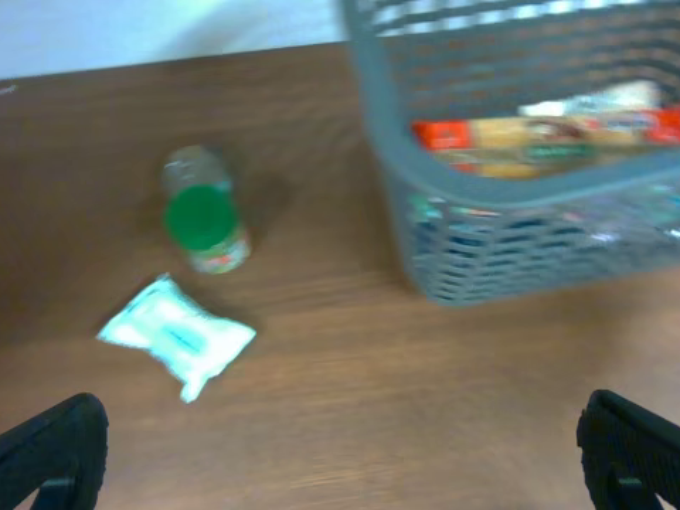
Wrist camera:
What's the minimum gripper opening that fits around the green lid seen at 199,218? 6.7 centimeters.
